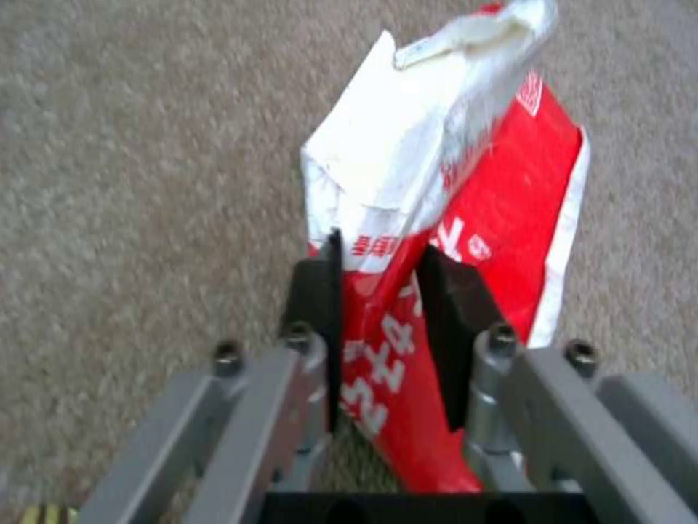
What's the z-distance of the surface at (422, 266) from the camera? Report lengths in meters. 0.124 m.
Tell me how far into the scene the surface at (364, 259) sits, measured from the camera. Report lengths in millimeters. 116 mm.
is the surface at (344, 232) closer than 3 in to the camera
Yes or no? No.
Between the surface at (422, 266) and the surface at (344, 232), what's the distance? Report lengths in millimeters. 29 mm.
